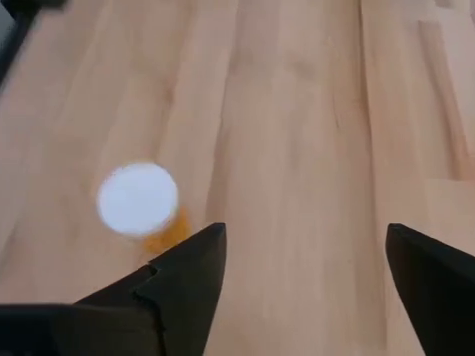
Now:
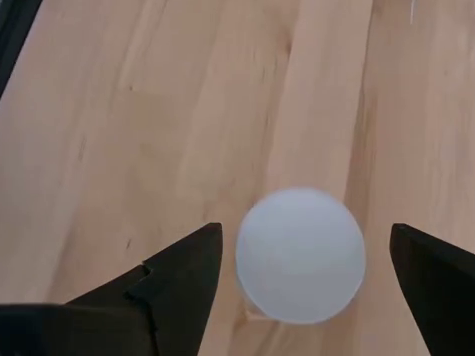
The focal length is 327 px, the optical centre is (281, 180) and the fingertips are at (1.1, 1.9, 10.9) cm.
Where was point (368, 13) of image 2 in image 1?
[225, 72]
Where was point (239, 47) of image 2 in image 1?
[137, 104]
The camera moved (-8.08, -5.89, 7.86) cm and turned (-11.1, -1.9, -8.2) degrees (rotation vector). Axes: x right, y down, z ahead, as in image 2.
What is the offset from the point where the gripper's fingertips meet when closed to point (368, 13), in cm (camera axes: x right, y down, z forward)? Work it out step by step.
Same point in image 1: (225, 72)
Lens distortion: small
Without the rotation = (225, 72) rotated by (11.1, 1.9, 8.2) degrees = (254, -10)
Shift in x = 254 - 368 = -114 px
Pixels from centre = 254 - 281 = -27 px
Depth = (focal length * move right - pixels from centre * move ahead) / shift = (327 * (-8.08) - (-27) * 7.86) / (-114) = (-2642.16 - (-212.22)) / (-114) = -2429.94 / (-114) = 21.3 cm
Right of the camera = (x - centre x) * depth / focal length = (368 - 281) * 21.3 / 327 = 5.7 cm
Down from the camera = (y - centre y) * depth / focal length = (13 - 180) * 21.3 / 327 = -10.9 cm
From the fingertips = (right, down, depth) - fingertips = (5.7, -10.9, 21.3) - (1.1, 1.9, 10.9) = (4.6, -12.8, 10.4) cm
Between the fingers? no
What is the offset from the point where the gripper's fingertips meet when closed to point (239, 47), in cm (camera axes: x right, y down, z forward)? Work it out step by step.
Same point in image 1: (137, 104)
Lens distortion: small
Without the rotation = (137, 104) rotated by (11.1, 1.9, 8.2) degrees = (157, 14)
Shift in x = 157 - 239 = -82 px
Pixels from centre = 157 - 281 = -124 px
Depth = (focal length * move right - pixels from centre * move ahead) / shift = (327 * (-8.08) - (-124) * 7.86) / (-82) = (-2642.16 - (-974.64)) / (-82) = -1667.52 / (-82) = 20.3 cm
Right of the camera = (x - centre x) * depth / focal length = (239 - 281) * 20.3 / 327 = -2.6 cm
Down from the camera = (y - centre y) * depth / focal length = (47 - 180) * 20.3 / 327 = -8.3 cm
From the fingertips = (right, down, depth) - fingertips = (-2.6, -8.3, 20.3) - (1.1, 1.9, 10.9) = (-3.7, -10.2, 9.4) cm
Between the fingers? no
